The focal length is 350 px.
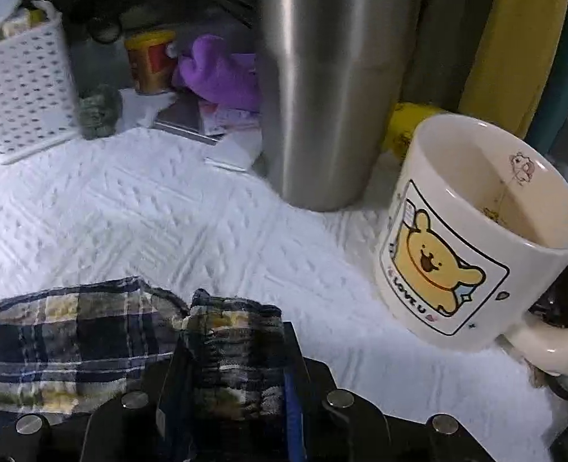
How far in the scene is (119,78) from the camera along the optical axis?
34.9cm

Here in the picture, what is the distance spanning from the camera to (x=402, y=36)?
0.14m

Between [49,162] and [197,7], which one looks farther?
[197,7]

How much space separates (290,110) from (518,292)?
14.3 cm

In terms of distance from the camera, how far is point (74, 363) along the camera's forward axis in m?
0.12

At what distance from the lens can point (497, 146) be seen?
16.6 centimetres

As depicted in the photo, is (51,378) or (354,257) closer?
(51,378)

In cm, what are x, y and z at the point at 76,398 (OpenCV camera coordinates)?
(-8.2, 6.8, 10.9)

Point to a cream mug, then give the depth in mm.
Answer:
(482, 243), 113 mm

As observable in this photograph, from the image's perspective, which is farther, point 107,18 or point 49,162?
point 107,18

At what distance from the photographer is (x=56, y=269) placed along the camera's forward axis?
6.72 inches

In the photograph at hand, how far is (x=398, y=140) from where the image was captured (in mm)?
240

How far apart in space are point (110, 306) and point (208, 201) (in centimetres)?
10.4

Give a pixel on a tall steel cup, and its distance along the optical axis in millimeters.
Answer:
(335, 74), 157 millimeters

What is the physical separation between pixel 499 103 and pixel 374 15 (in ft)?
1.19

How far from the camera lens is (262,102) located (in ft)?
0.64

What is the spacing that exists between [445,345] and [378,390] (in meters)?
0.04

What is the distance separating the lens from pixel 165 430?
2.59 inches

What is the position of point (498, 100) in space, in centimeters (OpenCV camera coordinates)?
(29.6, -17.6, 38.0)
